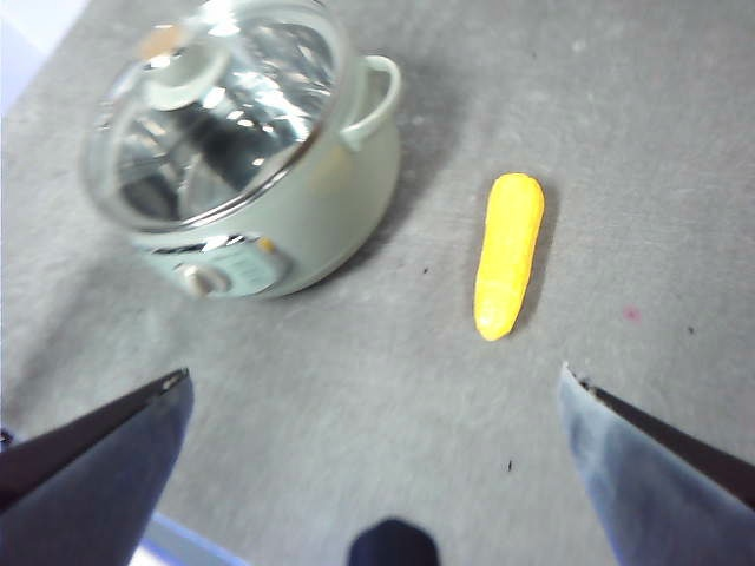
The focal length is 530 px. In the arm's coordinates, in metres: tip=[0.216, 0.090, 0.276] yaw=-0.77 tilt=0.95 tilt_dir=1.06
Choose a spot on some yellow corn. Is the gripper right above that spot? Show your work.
Yellow corn: at (517, 201)
Where the gripper would land: (520, 531)
Gap right in the image: about 0.029 m
Gap up in the image: about 0.220 m
Image right, in the arm's axes = (cos(yaw), sin(yaw)) = (cos(-0.77), sin(-0.77)) = (0.718, -0.696)
Image up, in the arm's axes = (-sin(yaw), cos(yaw)) = (0.696, 0.718)
Move = gap right * image right + gap up * image up = 0.029 * (0.718, -0.696) + 0.220 * (0.696, 0.718) = (0.174, 0.138) m
Goal = tip + move = (0.216, 0.090) + (0.174, 0.138) = (0.390, 0.228) m
Distance to move = sqrt(0.174^2 + 0.138^2) = 0.222 m
Lined up (within 0.02 m)? 0.222 >= 0.02, so no
